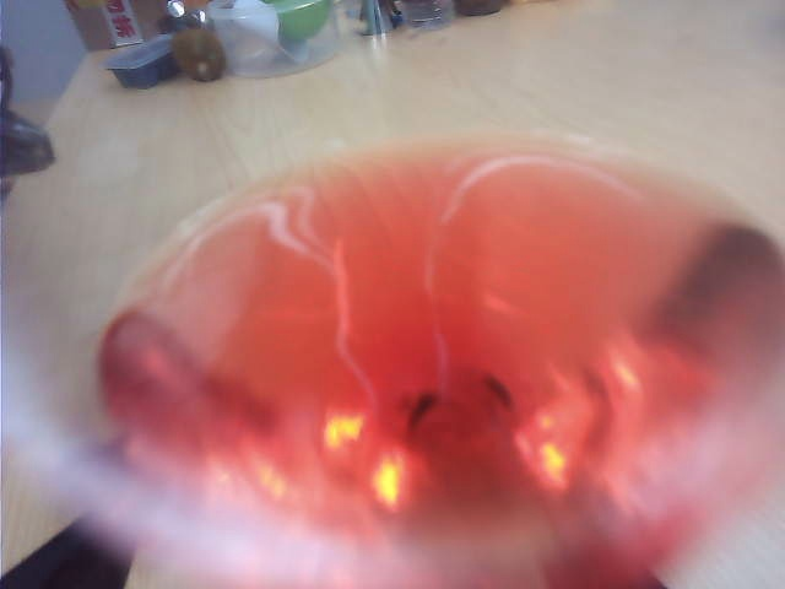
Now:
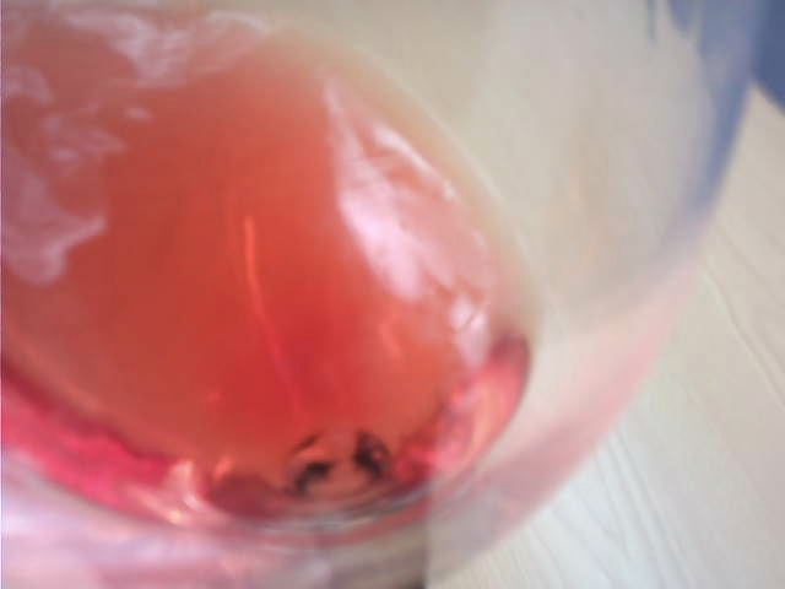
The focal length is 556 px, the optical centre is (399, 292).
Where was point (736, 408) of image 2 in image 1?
out of view
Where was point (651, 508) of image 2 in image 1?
out of view
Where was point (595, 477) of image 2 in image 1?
out of view
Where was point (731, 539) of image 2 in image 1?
out of view
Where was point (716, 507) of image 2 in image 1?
out of view
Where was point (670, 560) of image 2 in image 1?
out of view
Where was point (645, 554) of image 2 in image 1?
out of view
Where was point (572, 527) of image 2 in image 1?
out of view
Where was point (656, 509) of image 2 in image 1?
out of view
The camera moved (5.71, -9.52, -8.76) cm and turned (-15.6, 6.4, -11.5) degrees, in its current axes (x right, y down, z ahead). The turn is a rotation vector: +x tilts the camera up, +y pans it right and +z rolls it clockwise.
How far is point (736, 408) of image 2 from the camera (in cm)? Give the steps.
Same point in image 1: out of view, so can't triangulate
Depth ≈ 34.6 cm
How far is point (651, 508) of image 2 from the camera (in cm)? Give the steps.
Same point in image 1: out of view, so can't triangulate
Depth ≈ 30.3 cm
